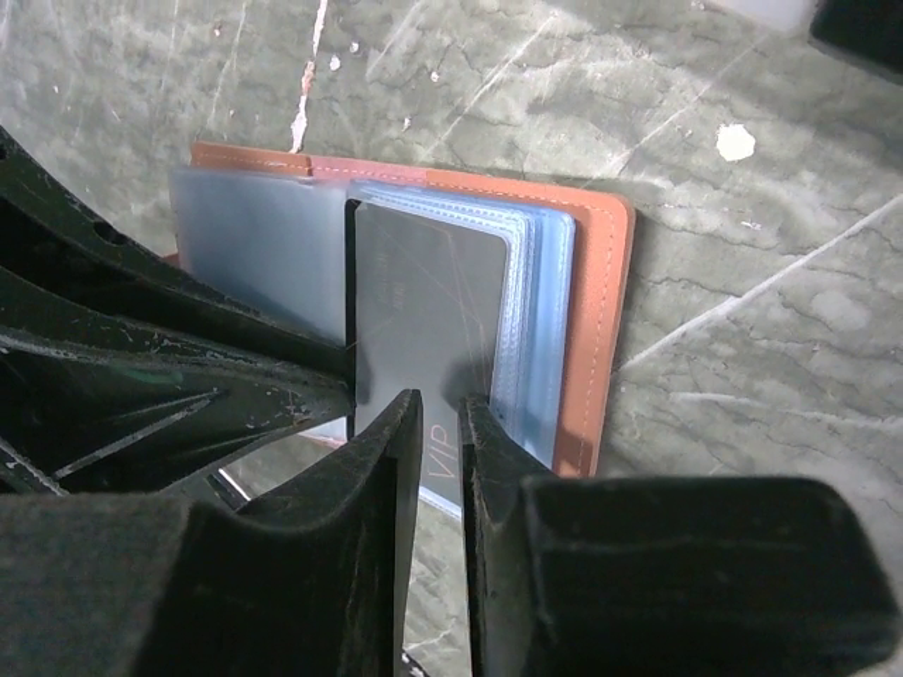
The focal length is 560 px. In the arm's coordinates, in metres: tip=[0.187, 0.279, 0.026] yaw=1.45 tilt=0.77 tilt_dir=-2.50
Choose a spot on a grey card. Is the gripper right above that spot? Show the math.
Grey card: at (428, 275)
Spot straight below the gripper: (462, 389)
Error right in the picture ≈ -0.011 m
Error up in the picture ≈ 0.031 m
Picture right, in the arm's axes = (cos(yaw), sin(yaw)) = (cos(1.45), sin(1.45)) = (0.121, 0.993)
Picture up, in the arm's axes = (-sin(yaw), cos(yaw)) = (-0.993, 0.121)
Move = error right × picture right + error up × picture up = -0.011 × (0.121, 0.993) + 0.031 × (-0.993, 0.121) = (-0.032, -0.007) m
Goal = tip + move = (0.187, 0.279) + (-0.032, -0.007) = (0.155, 0.272) m
Length of the move = √((-0.032)² + (-0.007)²) = 0.033 m
Lined up (within 0.02 m)? 0.033 ≥ 0.02, so no
